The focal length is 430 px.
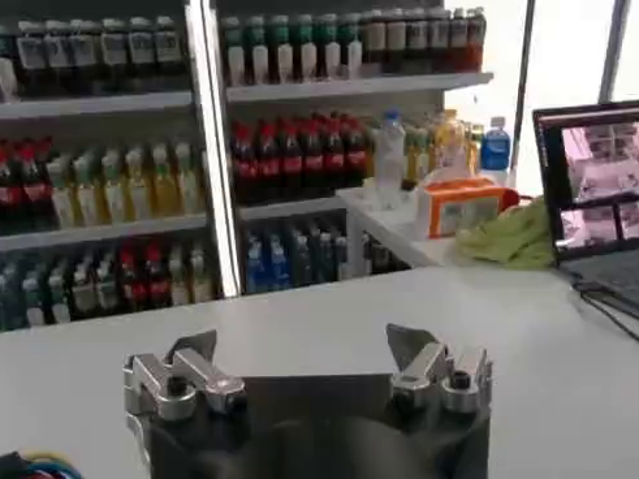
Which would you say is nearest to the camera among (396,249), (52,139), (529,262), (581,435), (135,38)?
(581,435)

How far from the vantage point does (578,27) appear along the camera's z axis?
84.89 inches

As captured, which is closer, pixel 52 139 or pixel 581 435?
pixel 581 435

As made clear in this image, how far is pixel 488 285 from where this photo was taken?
641mm

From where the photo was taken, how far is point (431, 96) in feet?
5.821

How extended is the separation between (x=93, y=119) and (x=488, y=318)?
144.4cm

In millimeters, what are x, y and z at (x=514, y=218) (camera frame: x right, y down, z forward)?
(316, -35, 718)

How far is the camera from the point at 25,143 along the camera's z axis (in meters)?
1.284

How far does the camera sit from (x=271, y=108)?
157.7 cm

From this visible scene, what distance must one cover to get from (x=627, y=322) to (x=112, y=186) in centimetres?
122.3

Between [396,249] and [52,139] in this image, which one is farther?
[52,139]

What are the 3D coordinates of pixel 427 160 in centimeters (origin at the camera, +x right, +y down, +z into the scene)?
(35.8, -26.2, 146.4)

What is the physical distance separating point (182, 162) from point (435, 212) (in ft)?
2.570

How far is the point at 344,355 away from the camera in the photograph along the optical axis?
1.591 ft

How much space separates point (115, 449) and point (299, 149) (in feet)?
3.634

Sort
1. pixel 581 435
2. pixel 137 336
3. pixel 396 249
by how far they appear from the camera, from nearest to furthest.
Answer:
1. pixel 581 435
2. pixel 137 336
3. pixel 396 249

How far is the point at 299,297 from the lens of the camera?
0.624 meters

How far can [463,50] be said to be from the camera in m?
1.434

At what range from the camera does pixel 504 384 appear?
1.419ft

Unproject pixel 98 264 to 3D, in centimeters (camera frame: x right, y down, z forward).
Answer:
(-72.0, 8.2, 135.3)

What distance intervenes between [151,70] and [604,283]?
1.199 metres

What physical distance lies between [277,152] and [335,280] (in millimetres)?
470

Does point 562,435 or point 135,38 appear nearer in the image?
point 562,435
